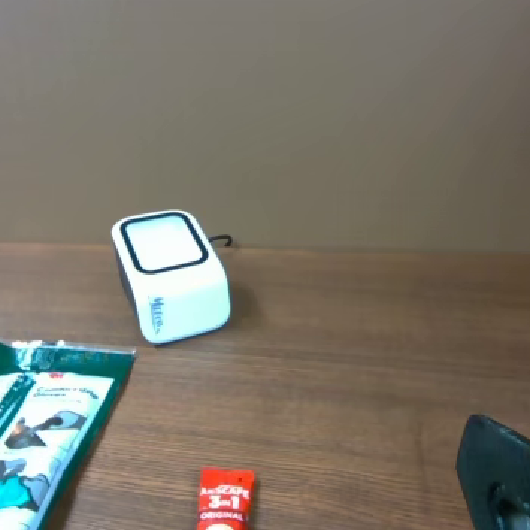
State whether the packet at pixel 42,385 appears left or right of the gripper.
Left.
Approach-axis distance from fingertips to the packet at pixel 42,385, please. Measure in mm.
Around 235 mm.
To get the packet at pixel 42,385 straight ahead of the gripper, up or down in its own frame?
Down.
